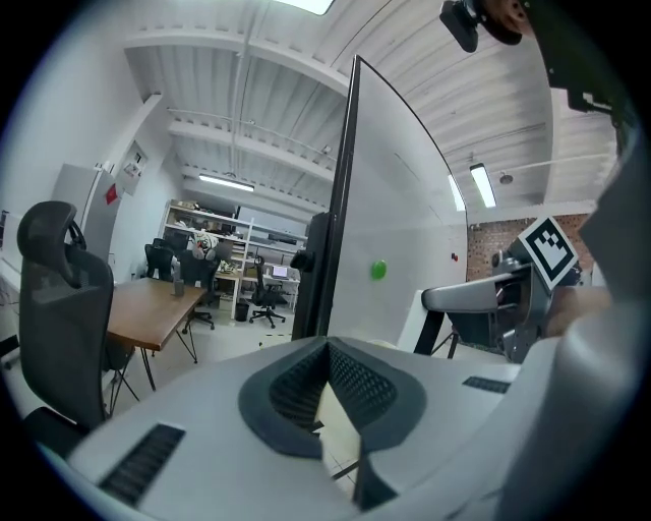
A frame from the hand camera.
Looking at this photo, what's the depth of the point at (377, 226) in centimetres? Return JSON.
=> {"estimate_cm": 24.6}
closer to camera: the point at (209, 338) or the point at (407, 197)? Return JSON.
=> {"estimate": "point at (407, 197)"}
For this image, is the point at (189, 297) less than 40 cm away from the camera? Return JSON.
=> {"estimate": false}
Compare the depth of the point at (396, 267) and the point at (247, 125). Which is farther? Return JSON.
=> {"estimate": "point at (247, 125)"}
